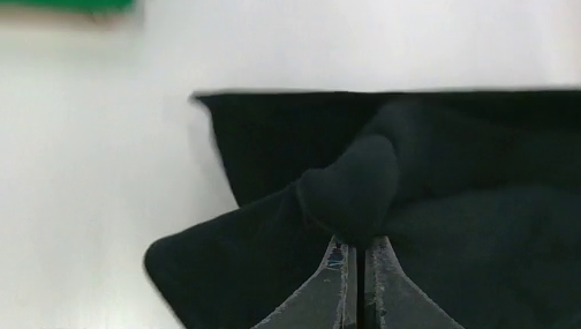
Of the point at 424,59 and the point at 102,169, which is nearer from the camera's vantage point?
the point at 102,169

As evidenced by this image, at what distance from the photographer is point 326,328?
77 millimetres

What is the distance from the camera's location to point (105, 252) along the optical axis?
39.7 cm

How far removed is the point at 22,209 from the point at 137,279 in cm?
9.7

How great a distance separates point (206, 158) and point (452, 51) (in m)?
0.296

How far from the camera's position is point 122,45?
45.7cm

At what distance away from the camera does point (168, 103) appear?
44.8 cm

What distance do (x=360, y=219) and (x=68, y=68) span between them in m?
0.377

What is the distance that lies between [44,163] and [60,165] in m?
0.011

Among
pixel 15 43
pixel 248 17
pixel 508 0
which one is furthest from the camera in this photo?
pixel 508 0

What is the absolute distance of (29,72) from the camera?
432mm

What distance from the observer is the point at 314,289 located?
9.7 centimetres

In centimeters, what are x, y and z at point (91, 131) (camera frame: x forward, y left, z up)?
(42.6, 15.6, 2.6)

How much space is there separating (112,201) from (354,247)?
1.064 feet

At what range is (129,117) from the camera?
0.437m

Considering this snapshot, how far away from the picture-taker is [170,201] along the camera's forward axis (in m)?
0.420

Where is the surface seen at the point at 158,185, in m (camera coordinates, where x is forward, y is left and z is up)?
(0.422, 0.105, -0.017)

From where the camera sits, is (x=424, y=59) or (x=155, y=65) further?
(x=424, y=59)

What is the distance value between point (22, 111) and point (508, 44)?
49.6 cm

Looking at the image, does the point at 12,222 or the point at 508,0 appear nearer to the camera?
the point at 12,222

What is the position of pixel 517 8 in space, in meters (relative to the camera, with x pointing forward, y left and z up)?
(0.588, -0.280, 0.194)

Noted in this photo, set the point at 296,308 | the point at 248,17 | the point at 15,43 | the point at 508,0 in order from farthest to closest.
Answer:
1. the point at 508,0
2. the point at 248,17
3. the point at 15,43
4. the point at 296,308

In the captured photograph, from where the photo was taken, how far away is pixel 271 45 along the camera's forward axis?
490 mm
